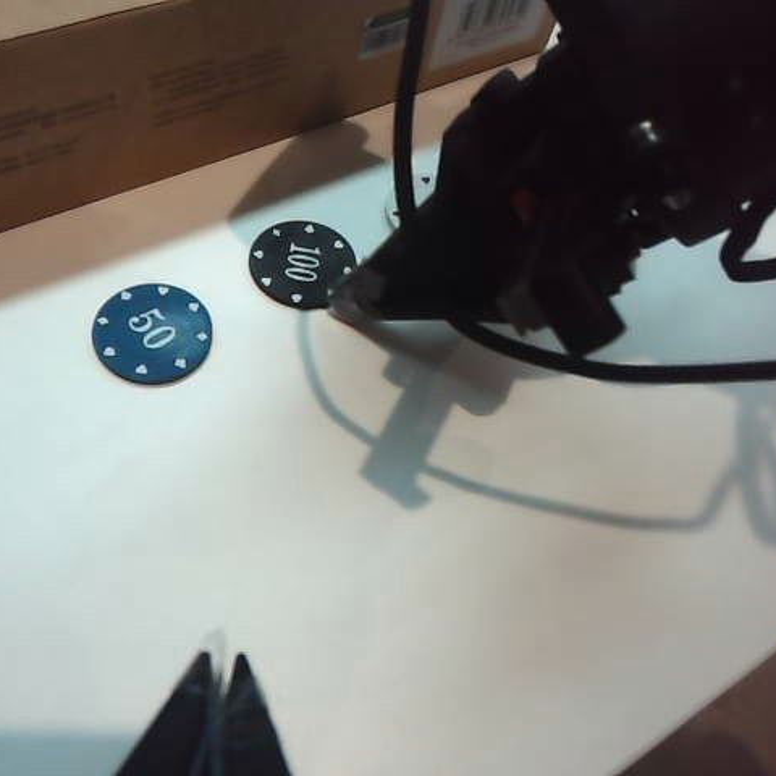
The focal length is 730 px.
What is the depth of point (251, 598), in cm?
20.1
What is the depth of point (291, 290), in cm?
25.6
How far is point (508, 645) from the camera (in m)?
0.201
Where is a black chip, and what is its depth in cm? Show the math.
Pixel: (299, 257)
Opposite edges: (262, 234), (331, 285)
Size in pixels = sqrt((331 - 262)^2 + (285 - 234)^2) = 86 px
Real size: about 3.3 cm
Depth = focal length * real size / size in pixels = 730 * 3.3 / 86 = 28.0 cm
